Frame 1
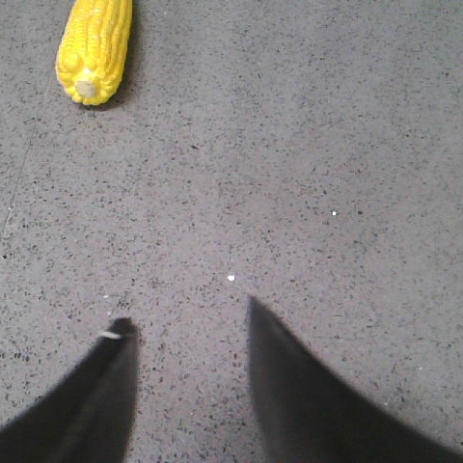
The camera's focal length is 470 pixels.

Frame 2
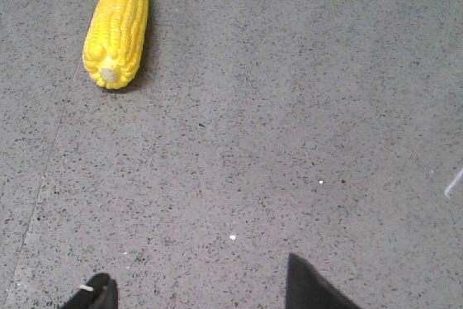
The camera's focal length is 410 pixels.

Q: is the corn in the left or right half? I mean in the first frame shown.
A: left
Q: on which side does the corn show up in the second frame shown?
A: left
